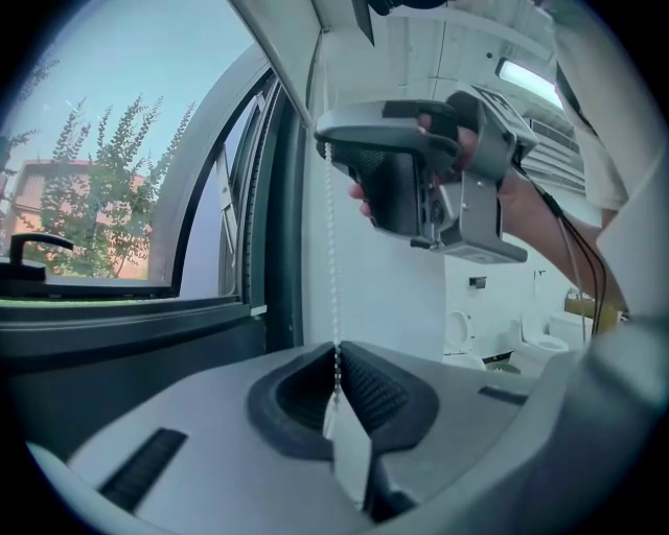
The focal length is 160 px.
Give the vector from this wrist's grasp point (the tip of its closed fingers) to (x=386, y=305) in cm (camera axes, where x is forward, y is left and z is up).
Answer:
(11.7, -6.9, -0.6)

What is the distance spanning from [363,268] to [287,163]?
226mm

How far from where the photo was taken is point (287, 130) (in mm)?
253

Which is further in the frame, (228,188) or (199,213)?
(199,213)

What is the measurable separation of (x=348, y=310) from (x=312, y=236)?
13.7 centimetres

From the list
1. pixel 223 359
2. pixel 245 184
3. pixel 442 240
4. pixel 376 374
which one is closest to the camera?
pixel 376 374

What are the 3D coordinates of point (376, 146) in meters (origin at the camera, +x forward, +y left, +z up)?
(0.096, -0.030, 0.087)

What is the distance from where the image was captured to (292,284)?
0.230m

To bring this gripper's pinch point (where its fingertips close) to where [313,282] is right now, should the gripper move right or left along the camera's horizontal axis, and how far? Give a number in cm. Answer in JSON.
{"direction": "left", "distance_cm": 4.5}

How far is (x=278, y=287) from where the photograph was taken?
0.231 meters

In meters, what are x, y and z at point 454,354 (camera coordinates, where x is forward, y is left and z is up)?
(1.162, -1.121, -0.839)

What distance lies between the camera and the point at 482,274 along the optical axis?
141.4 centimetres

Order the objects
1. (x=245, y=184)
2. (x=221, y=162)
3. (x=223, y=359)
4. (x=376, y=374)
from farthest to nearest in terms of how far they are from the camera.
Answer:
1. (x=221, y=162)
2. (x=245, y=184)
3. (x=223, y=359)
4. (x=376, y=374)

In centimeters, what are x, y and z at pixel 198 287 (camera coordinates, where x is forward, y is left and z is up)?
(27.7, 29.8, -4.7)

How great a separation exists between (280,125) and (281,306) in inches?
14.08

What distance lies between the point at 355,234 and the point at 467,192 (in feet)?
0.576

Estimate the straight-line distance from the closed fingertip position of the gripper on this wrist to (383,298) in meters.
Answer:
0.135

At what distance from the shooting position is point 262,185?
0.214 m

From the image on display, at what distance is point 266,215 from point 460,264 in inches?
77.95

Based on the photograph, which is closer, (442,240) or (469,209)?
(469,209)

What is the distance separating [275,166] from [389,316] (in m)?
0.320

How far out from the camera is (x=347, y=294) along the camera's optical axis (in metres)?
0.243

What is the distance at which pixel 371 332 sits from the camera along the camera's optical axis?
9.04 inches

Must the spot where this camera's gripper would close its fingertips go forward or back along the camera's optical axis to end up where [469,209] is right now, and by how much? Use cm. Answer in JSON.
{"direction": "back", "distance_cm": 3.1}

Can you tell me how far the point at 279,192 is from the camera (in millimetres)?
243

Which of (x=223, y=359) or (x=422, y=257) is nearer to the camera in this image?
(x=223, y=359)

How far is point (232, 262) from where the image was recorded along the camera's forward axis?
233 mm
